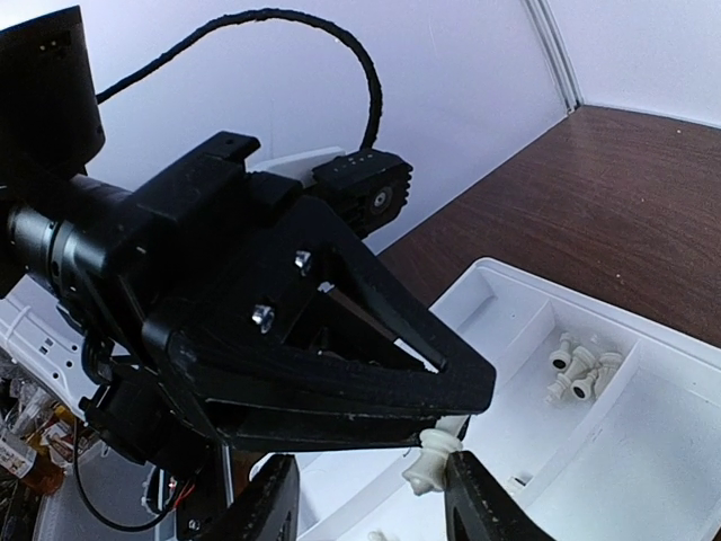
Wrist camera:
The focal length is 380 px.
Estimate depth: the white tray seen at [624, 464].
0.17 metres.
The white tray seen at [624, 464] sideways from the fingers: how far?
Right 0.16 metres.
How much higher or lower than the tool line is the white tray seen at [624, 464], as seen by the wrist camera?
Down 0.09 metres.
